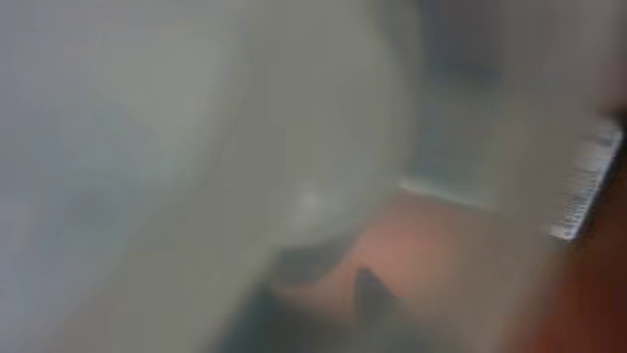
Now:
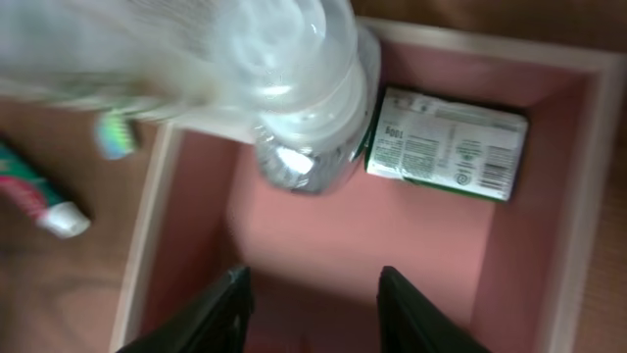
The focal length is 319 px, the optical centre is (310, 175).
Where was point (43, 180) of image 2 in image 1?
out of view
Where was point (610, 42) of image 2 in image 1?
out of view
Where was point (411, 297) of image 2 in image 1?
on the gripper
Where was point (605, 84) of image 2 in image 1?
out of view
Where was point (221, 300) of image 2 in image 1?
on the gripper
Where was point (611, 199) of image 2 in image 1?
out of view
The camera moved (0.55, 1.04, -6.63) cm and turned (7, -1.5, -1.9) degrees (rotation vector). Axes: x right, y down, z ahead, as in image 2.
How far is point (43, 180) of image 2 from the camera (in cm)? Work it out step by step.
Same point in image 1: out of view, so can't triangulate
Estimated depth ≈ 27.1 cm
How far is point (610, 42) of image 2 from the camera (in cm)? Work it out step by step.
Same point in image 1: out of view, so can't triangulate
Estimated depth ≈ 21.1 cm
